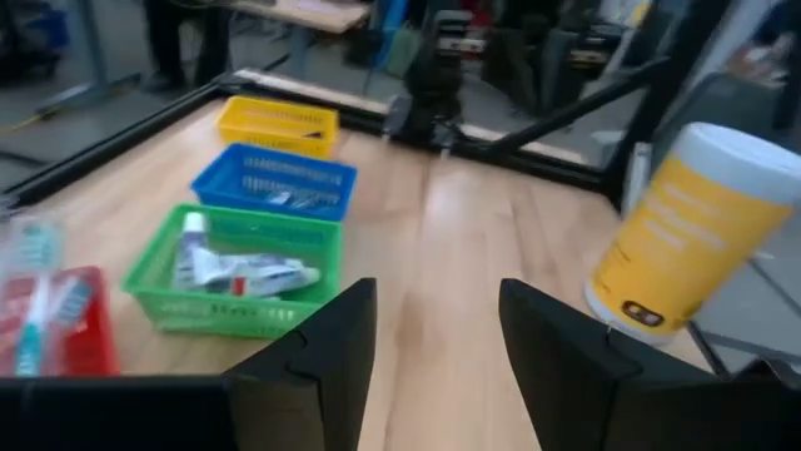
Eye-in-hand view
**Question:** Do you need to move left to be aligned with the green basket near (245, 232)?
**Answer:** Yes

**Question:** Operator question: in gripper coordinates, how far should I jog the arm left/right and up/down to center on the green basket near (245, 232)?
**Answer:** Left by 16.1 cm; down by 7.8 cm

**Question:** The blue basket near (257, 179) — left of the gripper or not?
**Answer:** Yes

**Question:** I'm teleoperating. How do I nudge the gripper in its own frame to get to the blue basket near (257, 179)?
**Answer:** Left by 19.1 cm; down by 5.6 cm; forward by 38.8 cm

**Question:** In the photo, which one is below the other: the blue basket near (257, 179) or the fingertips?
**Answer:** The fingertips

